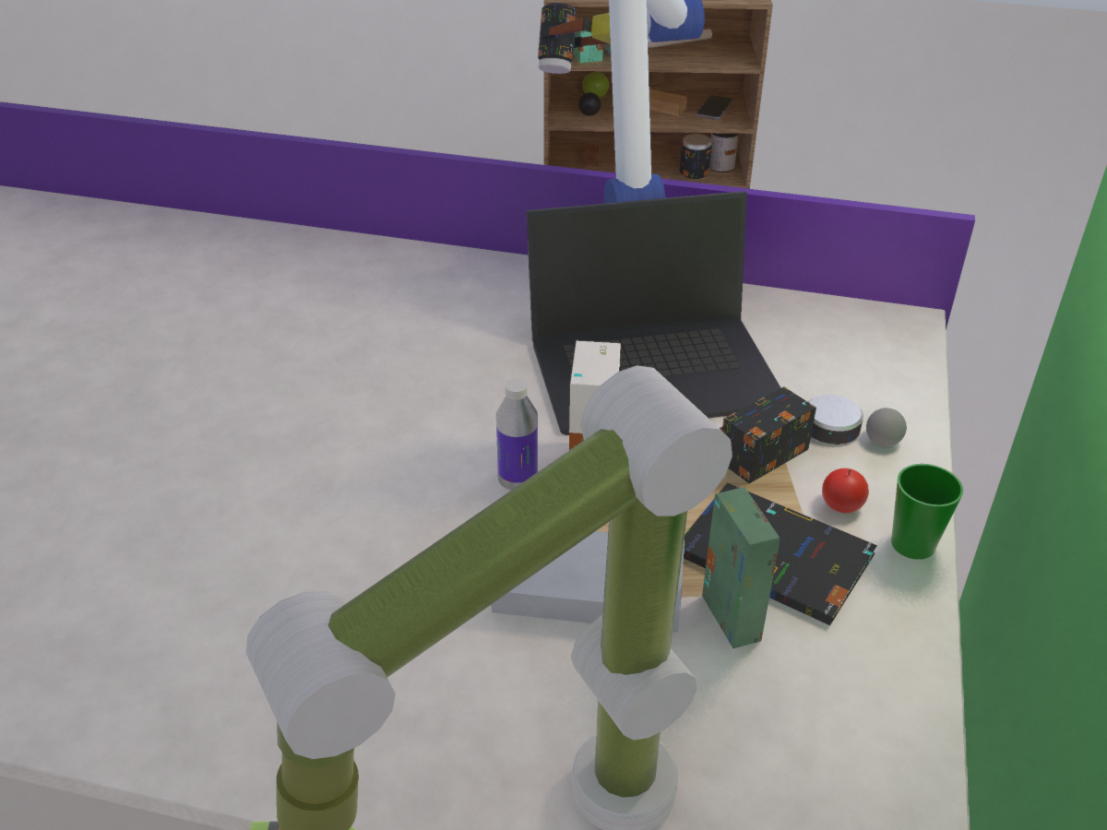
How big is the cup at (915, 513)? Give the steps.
Real size: about 12.2 cm
Opposite edges: (897, 551), (939, 467)
Size in the image = sqrt((939 - 897)^2 + (551 - 467)^2) = 94 px
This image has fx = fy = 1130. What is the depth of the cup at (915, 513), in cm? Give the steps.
Depth = focal length * real size / size in the image = 1130 * 12.2 / 94 = 146.7 cm
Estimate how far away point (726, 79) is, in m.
3.163
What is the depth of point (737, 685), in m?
1.309
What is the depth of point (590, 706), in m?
1.284
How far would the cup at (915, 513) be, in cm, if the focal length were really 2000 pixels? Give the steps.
Depth = focal length * real size / size in the image = 2000 * 12.2 / 94 = 259.6 cm
